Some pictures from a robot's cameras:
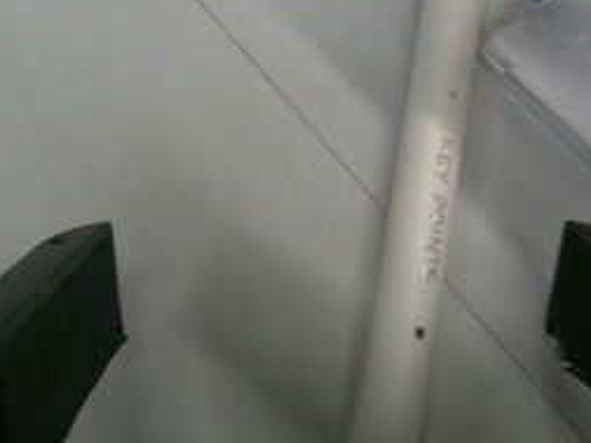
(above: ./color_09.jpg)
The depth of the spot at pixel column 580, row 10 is 11.4cm.
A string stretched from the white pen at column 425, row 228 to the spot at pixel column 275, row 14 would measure 6.2cm.
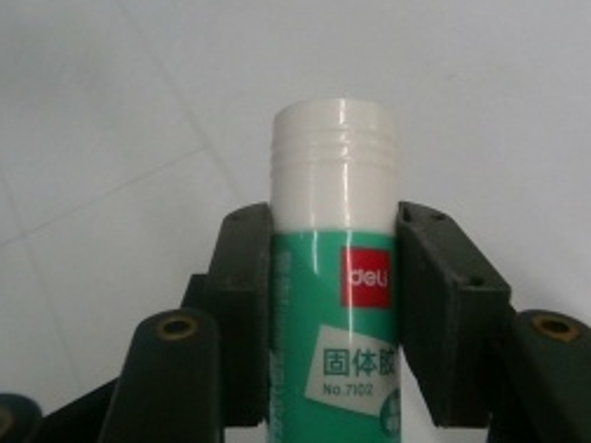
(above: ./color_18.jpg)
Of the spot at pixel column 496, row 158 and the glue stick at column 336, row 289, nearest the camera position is the glue stick at column 336, row 289.
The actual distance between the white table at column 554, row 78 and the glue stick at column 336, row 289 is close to 23.4cm.
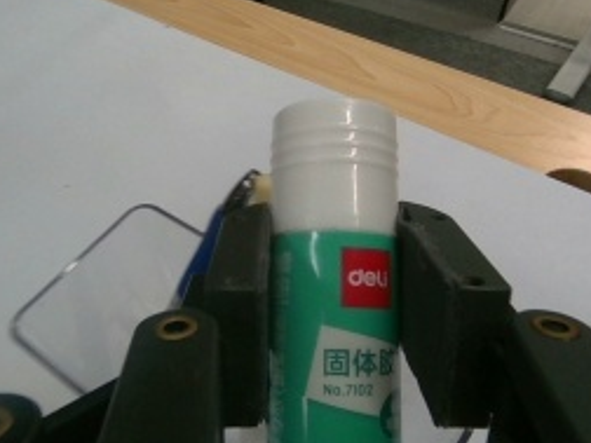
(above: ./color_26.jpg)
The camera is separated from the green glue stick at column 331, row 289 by 7.9cm.
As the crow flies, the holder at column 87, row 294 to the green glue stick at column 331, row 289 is 12.1cm.
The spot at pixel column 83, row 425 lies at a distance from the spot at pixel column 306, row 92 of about 33.3cm.
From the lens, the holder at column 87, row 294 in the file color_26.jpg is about 17.3cm away.
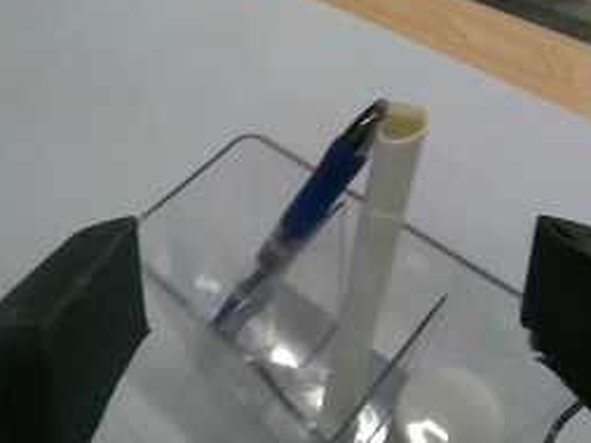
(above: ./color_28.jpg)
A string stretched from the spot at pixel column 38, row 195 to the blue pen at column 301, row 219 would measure 20.8cm.
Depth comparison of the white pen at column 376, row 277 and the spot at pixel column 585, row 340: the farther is the white pen at column 376, row 277.
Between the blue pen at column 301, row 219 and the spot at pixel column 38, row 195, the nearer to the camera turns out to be the blue pen at column 301, row 219.
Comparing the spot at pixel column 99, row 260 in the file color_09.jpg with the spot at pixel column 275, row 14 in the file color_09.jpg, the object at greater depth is the spot at pixel column 275, row 14 in the file color_09.jpg.
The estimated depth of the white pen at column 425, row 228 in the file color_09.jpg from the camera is 10.8cm.
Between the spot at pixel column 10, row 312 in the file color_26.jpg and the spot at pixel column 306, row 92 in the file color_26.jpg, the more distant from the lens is the spot at pixel column 306, row 92 in the file color_26.jpg.
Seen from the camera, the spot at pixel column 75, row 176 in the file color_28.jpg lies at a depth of 30.9cm.
